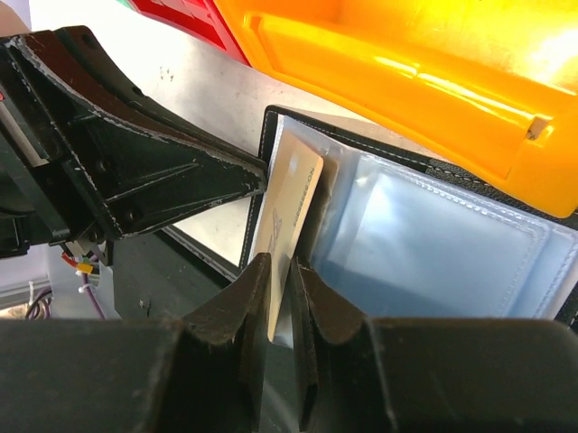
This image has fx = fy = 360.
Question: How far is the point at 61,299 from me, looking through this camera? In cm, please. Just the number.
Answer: 65.0

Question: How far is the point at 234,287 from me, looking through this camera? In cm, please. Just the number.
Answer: 10.2

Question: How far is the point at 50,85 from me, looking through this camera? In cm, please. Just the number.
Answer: 15.5

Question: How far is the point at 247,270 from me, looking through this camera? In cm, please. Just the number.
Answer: 11.9

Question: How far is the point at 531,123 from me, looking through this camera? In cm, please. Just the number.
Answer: 7.0

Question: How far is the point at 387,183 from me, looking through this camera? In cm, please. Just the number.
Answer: 13.9

